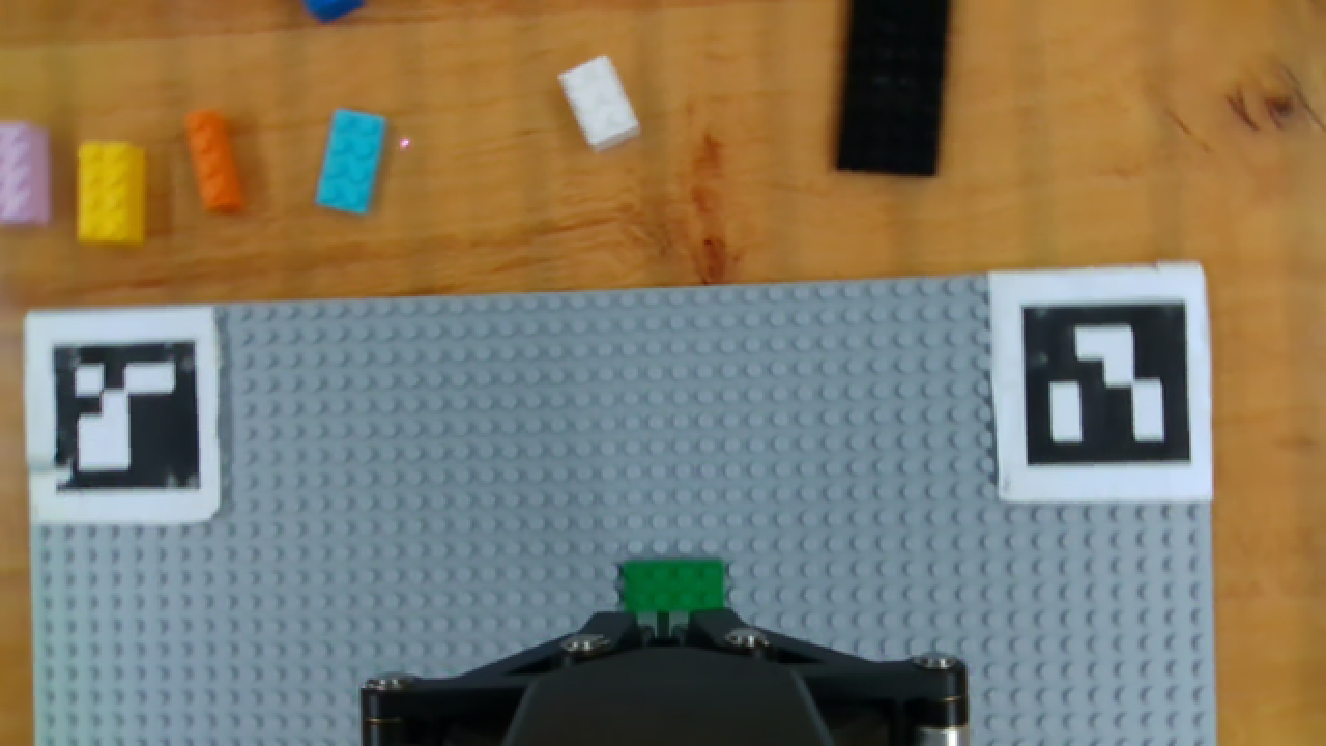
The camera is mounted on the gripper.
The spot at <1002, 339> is 0.0 cm above the table.
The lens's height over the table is 29.7 cm.
